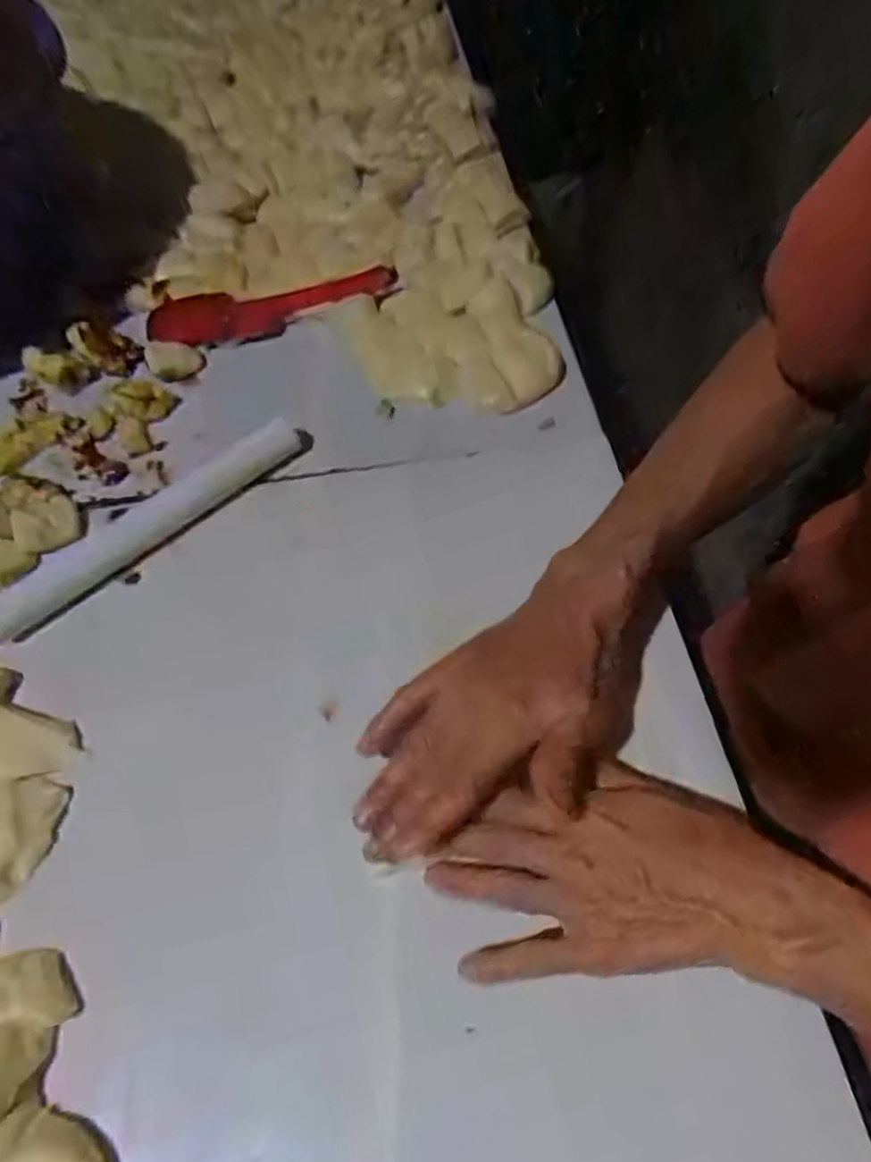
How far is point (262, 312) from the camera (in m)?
0.57
